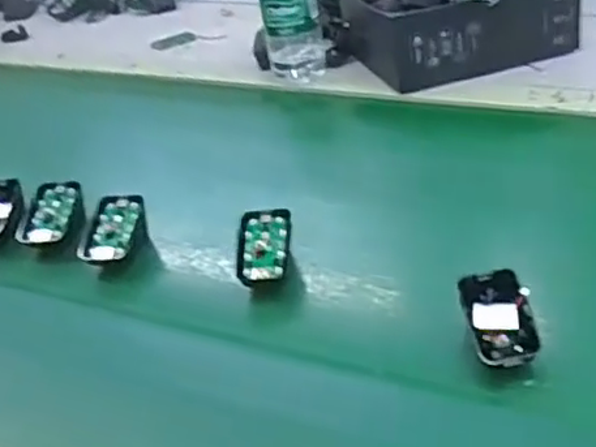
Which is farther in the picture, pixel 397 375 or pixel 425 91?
pixel 425 91

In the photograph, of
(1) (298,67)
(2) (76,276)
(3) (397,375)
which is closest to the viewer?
(3) (397,375)

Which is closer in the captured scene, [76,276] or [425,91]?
[76,276]

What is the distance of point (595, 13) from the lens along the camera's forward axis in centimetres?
94.2

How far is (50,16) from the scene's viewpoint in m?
1.345

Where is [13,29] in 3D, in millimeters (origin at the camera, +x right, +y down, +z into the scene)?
(-462, -320, 1295)

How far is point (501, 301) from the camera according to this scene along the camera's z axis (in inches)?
20.55

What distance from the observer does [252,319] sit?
615 mm

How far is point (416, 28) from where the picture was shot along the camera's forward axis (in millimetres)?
818

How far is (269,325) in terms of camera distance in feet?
2.014

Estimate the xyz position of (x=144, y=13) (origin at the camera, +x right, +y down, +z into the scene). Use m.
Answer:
(-0.252, -0.350, 1.290)

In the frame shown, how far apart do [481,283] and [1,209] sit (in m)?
0.467

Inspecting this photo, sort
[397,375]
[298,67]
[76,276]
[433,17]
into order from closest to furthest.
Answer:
[397,375] → [76,276] → [433,17] → [298,67]

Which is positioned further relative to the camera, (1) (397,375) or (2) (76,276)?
(2) (76,276)

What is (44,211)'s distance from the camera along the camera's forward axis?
0.723 meters

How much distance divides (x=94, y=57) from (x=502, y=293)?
801mm

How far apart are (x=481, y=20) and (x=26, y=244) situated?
1.724 ft

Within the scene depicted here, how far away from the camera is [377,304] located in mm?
580

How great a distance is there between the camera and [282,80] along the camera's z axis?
0.934m

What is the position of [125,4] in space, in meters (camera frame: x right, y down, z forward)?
(-0.286, -0.370, 1.311)

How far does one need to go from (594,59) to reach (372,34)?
263 mm

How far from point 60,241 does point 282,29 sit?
365 millimetres

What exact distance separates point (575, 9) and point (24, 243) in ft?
2.092
